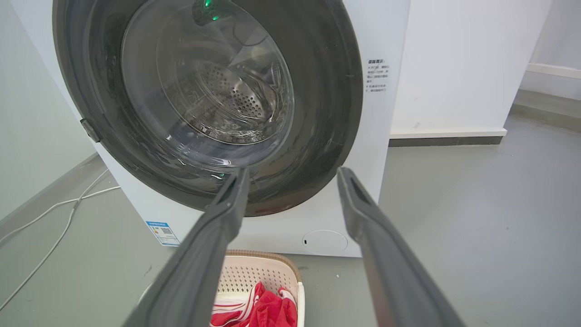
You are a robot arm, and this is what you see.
So how far away from us is the spot at (56, 210) in this picture?
a. 23.8 in b. 38.5 in
b
camera distance: the spot at (503, 106) less than the basket at (258, 273)?
a. No b. Yes
a
What's the z-distance of the spot at (523, 129) from the camera?
a. 41.4 in b. 80.1 in c. 21.3 in
a
Depth-wise, the spot at (293, 228) or the spot at (512, 216): which comes first?
a. the spot at (293, 228) b. the spot at (512, 216)
a
Depth estimate for the spot at (457, 99), please.
a. 36.2 in b. 16.7 in
a
Checking: how far is the spot at (452, 252) from my camera right now?
a. 24.1 in b. 13.8 in c. 73.6 in d. 42.2 in
a
Can you measure the basket at (258, 273) to the spot at (503, 106)?
a. 163.4 in b. 86.3 in c. 45.5 in d. 309.6 in
c
